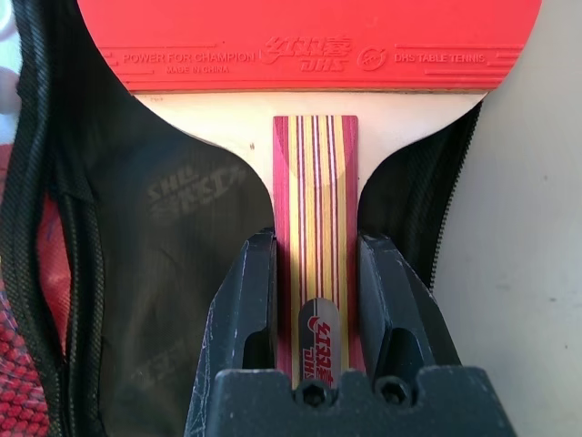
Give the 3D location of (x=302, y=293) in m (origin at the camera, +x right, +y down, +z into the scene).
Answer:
(0.005, 0.022, 0.103)

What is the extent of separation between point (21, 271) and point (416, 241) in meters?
0.154

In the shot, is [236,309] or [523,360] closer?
[236,309]

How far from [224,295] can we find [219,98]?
55 millimetres

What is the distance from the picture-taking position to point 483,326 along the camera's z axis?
0.129m

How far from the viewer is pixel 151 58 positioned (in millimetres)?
97

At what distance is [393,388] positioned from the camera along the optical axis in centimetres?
6.1

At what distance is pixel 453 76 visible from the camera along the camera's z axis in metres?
0.100

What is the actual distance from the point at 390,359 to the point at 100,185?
0.132 metres

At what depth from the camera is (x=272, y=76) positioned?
0.099 m

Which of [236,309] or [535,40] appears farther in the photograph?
[535,40]

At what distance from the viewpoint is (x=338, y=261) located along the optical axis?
10.4cm

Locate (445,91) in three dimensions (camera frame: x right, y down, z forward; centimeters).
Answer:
(4.6, -3.6, 10.2)

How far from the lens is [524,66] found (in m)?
0.136

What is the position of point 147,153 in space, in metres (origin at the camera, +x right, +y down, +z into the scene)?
(-0.057, -0.027, 0.148)

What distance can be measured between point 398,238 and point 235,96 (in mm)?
75

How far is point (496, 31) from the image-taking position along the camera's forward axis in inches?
3.86

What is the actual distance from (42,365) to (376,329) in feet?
0.455

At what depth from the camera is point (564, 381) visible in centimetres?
12.4

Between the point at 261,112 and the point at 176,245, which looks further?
the point at 176,245

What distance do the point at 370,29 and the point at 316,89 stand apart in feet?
0.070
